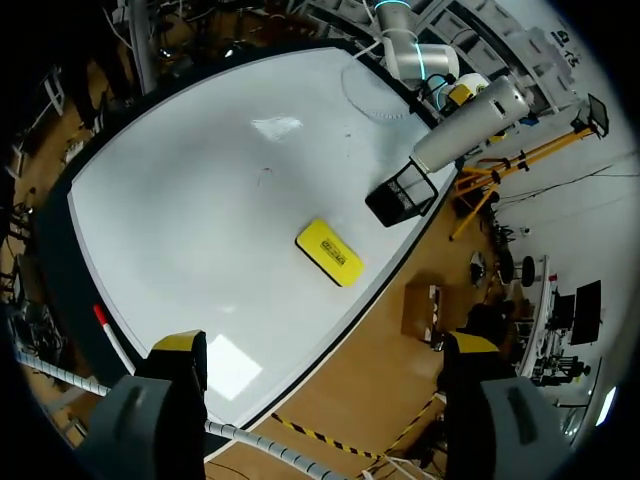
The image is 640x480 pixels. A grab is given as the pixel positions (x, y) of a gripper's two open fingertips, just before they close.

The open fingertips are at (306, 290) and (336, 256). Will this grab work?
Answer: No

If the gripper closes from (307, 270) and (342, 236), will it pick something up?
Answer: Yes

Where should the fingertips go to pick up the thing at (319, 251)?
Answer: [[309, 271], [346, 240]]

